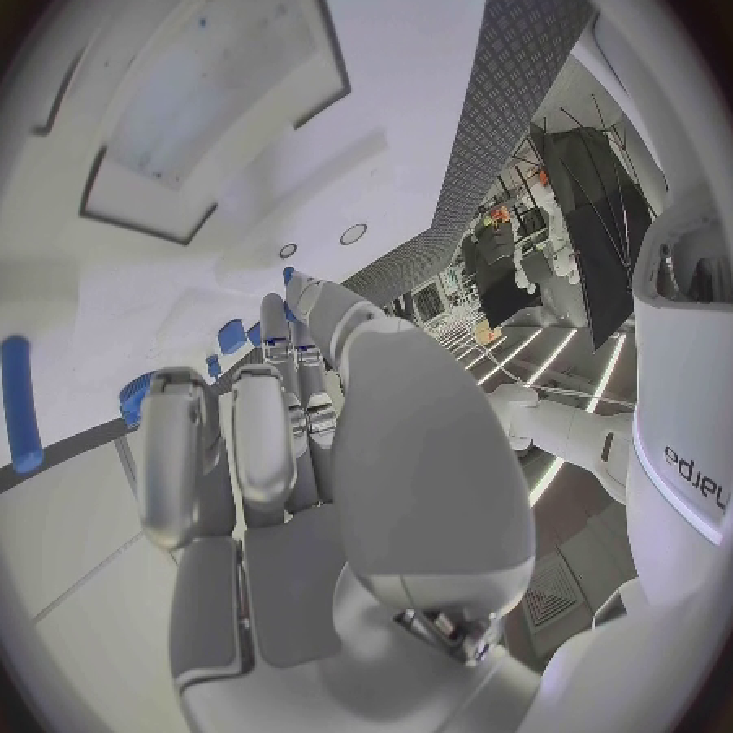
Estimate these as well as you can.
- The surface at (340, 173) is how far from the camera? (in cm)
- The depth at the surface at (340, 173) is 8.9 cm.
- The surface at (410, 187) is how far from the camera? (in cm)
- The depth at the surface at (410, 187) is 13.2 cm.
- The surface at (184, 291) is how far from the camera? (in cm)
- The depth at the surface at (184, 291) is 9.5 cm.
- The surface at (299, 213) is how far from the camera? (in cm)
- The depth at the surface at (299, 213) is 10.1 cm.
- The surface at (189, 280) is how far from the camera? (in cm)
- The depth at the surface at (189, 280) is 9.1 cm.
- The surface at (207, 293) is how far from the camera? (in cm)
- The depth at the surface at (207, 293) is 11.2 cm.
